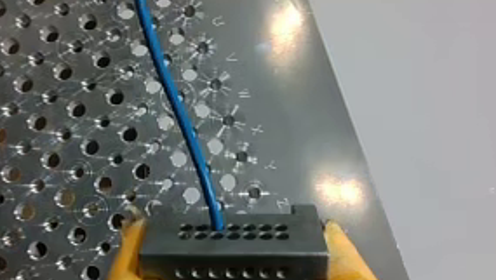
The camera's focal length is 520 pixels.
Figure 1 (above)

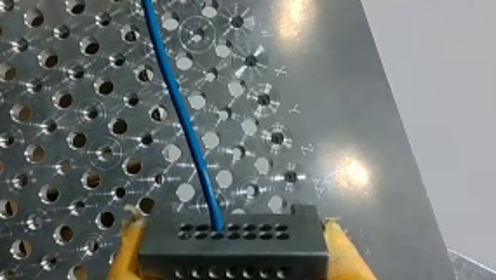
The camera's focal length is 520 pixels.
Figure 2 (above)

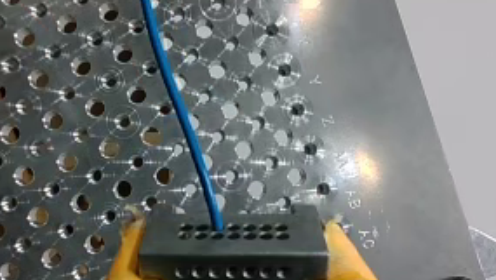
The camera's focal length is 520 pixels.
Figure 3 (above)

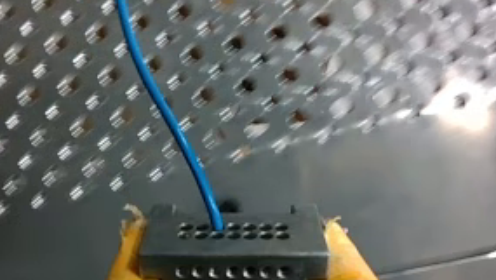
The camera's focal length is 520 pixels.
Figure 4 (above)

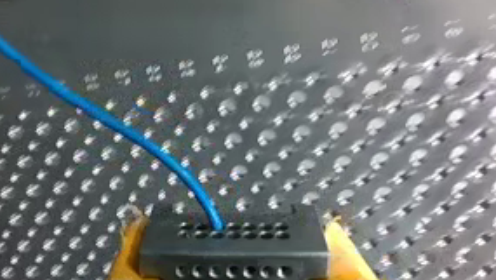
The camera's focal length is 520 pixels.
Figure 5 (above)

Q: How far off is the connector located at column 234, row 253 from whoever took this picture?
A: 11.6 centimeters
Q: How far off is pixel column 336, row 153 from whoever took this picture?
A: 29.5 centimeters
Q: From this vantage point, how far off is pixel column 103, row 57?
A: 30.5 centimeters
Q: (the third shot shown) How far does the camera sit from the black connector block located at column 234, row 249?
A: 11.5 centimeters
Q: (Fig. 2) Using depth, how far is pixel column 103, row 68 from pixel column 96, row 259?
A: 9.0 centimeters
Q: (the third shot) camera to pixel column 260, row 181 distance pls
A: 24.7 centimeters
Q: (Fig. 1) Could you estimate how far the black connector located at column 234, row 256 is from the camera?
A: 10.0 centimeters
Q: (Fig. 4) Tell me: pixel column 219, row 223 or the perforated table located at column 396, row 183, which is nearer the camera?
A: pixel column 219, row 223
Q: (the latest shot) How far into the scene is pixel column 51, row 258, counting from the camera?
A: 35.1 centimeters
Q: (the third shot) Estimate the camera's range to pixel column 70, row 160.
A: 23.9 centimeters
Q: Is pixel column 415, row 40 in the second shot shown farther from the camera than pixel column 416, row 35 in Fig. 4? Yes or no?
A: yes
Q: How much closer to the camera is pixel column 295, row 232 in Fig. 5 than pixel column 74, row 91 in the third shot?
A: 11.9 centimeters
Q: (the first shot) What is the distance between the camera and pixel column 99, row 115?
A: 26.1 centimeters
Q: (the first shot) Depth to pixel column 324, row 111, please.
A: 27.7 centimeters
